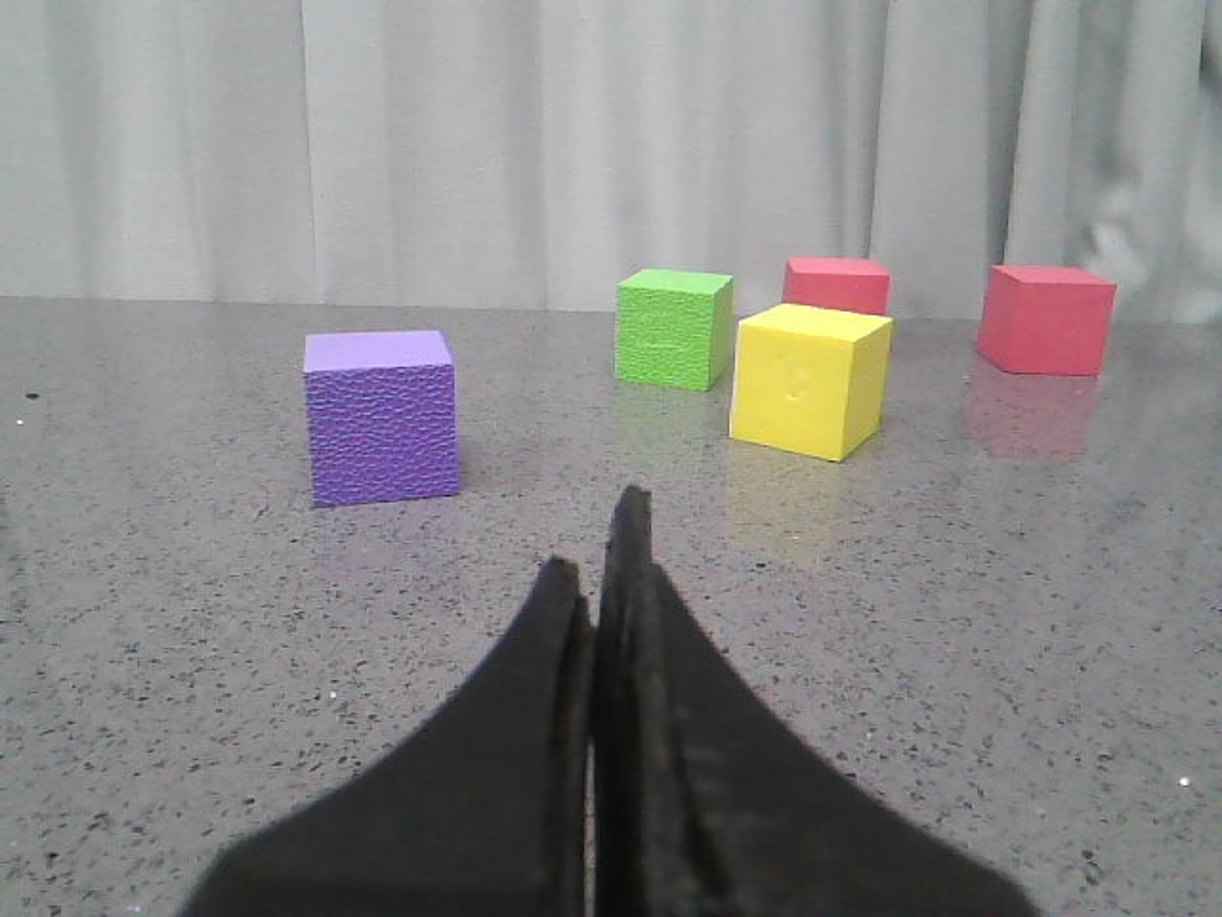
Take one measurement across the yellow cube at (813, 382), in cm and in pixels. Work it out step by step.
Real span ≈ 8.3 cm
Edge pixels: (733, 372), (885, 392)
Span in the image = sqrt((885 - 733)^2 + (392 - 372)^2) = 153 px
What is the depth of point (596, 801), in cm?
9.6
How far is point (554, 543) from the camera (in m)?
0.371
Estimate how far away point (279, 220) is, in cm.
73.8
